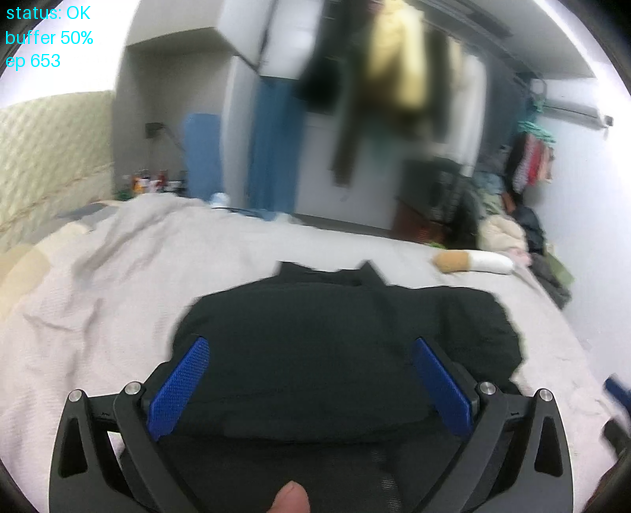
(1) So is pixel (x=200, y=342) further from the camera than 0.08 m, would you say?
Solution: yep
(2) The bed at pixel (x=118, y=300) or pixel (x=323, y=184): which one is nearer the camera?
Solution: the bed at pixel (x=118, y=300)
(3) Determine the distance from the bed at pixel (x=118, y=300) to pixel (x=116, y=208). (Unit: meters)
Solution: 0.369 m
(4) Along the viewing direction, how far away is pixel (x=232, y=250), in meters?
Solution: 0.613 m
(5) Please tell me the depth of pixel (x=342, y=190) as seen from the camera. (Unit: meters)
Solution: 2.172 m
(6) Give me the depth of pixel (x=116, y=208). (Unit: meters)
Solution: 0.552 m
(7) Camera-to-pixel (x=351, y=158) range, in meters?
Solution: 1.237 m
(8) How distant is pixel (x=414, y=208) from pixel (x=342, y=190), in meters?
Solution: 0.676 m
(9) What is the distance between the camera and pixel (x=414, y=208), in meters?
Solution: 1.909 m
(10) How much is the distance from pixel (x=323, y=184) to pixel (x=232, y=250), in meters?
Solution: 1.715 m
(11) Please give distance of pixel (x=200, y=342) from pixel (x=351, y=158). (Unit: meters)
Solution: 1.320 m
